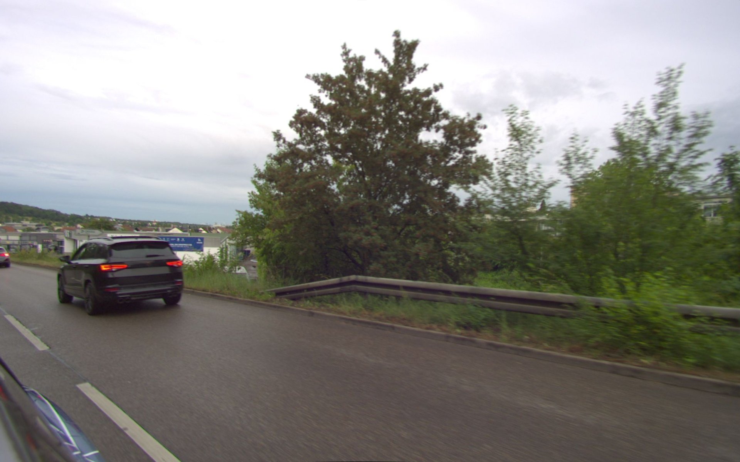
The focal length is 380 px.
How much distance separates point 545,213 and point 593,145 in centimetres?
133

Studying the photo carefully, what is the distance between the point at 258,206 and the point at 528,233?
545 inches

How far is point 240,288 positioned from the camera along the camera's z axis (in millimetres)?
9993

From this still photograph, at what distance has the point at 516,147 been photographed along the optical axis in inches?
271

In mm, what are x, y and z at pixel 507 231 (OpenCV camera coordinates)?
(2743, 40, 7395)

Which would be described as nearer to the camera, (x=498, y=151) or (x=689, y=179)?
(x=689, y=179)

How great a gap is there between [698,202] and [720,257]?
2.44 feet

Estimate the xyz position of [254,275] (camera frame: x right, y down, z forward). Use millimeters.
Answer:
(-3141, 1282, 11010)

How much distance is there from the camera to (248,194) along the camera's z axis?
18.2 metres

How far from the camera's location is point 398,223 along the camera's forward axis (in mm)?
10888

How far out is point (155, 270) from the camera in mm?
6809

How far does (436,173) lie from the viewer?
349 inches

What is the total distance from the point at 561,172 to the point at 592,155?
51cm

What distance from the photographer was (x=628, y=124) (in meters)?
6.86

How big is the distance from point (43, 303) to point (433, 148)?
10204mm

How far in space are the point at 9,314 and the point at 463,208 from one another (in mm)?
10750

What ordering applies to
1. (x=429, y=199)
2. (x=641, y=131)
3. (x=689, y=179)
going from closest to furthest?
(x=689, y=179) < (x=641, y=131) < (x=429, y=199)

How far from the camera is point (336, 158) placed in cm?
1151

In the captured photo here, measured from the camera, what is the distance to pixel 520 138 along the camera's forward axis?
6.57 m

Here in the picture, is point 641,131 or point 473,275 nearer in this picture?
point 641,131

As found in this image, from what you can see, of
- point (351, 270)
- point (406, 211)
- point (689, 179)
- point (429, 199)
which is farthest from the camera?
point (351, 270)

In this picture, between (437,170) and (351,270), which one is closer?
(437,170)

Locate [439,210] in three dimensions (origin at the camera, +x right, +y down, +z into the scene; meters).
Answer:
(2.02, -0.51, 10.22)
